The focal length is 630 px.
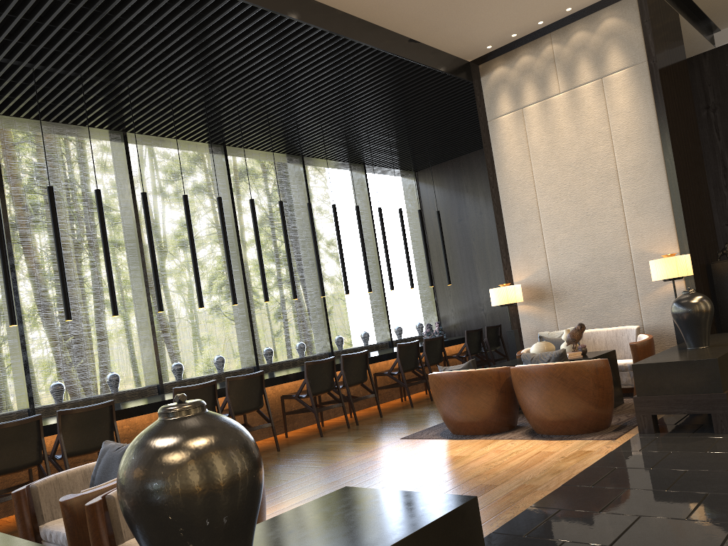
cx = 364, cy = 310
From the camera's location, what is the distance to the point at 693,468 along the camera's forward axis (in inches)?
142

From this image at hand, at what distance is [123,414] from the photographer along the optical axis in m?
5.71

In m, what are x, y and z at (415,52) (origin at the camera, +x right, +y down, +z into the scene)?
(0.57, -2.87, 7.01)

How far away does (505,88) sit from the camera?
7620mm

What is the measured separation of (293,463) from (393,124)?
5.51 m

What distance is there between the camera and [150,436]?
1302mm

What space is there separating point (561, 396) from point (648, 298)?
253 cm

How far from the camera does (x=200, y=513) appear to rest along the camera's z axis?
1.24 m

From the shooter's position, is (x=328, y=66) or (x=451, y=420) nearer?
(x=451, y=420)

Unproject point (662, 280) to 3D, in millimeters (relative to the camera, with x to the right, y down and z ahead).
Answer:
(2999, -299, 6314)

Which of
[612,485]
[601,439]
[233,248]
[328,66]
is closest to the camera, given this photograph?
[612,485]

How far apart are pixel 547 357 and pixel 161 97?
5.05m

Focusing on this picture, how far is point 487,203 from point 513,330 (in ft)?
14.5

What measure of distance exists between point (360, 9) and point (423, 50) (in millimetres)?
1191

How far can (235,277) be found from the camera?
8.94 metres

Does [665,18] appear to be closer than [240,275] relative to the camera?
Yes

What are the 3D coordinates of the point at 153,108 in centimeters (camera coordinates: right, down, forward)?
(-240, -230, 717)

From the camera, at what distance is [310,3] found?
5.82 meters

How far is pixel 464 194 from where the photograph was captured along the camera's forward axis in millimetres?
11583

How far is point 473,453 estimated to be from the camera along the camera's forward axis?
490cm

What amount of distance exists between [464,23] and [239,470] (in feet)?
21.8

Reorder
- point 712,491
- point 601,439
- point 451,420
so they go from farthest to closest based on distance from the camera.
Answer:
1. point 451,420
2. point 601,439
3. point 712,491

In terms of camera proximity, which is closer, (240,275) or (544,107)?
(544,107)
